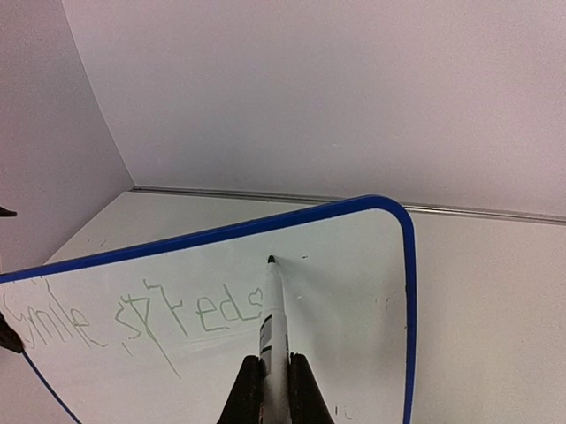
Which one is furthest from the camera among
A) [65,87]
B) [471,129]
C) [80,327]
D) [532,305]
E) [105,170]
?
[105,170]

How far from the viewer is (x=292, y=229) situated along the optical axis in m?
0.132

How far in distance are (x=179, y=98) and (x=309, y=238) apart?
1.860ft

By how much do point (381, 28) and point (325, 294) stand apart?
0.393 metres

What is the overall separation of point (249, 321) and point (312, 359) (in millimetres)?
44

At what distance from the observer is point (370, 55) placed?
0.395 meters

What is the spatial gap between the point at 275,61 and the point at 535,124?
43.1 cm

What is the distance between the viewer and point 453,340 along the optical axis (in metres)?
0.263

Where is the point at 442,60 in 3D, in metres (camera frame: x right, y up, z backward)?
(0.236, 0.216, -0.350)

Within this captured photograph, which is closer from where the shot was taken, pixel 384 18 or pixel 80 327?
pixel 80 327

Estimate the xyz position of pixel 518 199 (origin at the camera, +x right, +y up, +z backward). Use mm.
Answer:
(421, 24, -413)

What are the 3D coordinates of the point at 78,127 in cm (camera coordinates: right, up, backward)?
(-52.5, 22.7, -67.1)

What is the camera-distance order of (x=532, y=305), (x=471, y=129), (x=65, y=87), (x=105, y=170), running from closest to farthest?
(x=532, y=305)
(x=471, y=129)
(x=65, y=87)
(x=105, y=170)

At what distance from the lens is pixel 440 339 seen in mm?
269

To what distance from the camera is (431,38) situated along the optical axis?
0.339m

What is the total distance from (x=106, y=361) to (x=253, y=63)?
1.575 ft

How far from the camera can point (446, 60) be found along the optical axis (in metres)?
0.348

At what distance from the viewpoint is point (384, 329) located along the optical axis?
0.489ft

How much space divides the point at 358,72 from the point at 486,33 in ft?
0.676

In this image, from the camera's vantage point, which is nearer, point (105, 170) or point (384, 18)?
point (384, 18)

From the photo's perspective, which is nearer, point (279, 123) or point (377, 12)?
point (377, 12)

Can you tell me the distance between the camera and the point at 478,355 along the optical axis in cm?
23.9

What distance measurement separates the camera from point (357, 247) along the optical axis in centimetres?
13.4
